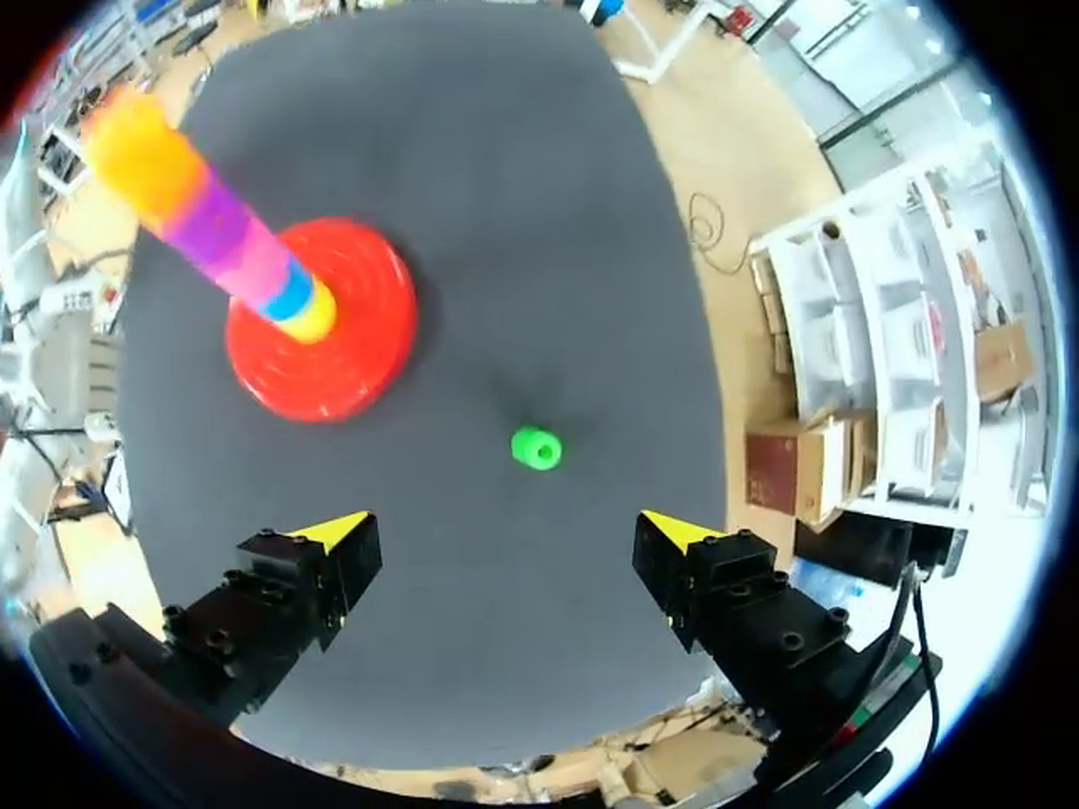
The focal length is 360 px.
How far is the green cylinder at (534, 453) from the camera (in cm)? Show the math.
Real size ~ 2.9 cm
Opposite edges: (530, 468), (543, 428)
Size in the image = sqrt((543 - 530)**2 + (468 - 428)**2) = 42 px
Depth = focal length * real size / size in the image = 360 * 2.9 / 42 = 24.9 cm
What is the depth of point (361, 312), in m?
0.25
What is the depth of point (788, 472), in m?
1.01
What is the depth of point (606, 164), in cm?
32.2
